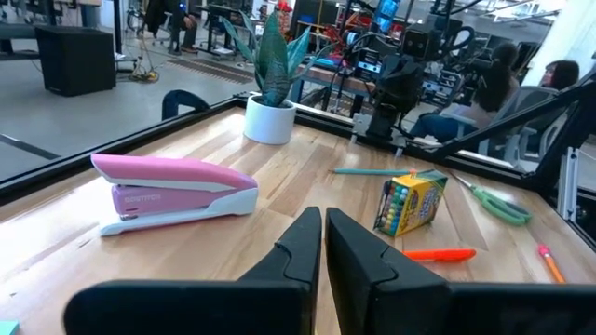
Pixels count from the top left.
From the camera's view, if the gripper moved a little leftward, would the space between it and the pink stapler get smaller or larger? smaller
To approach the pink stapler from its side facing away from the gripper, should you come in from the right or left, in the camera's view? left
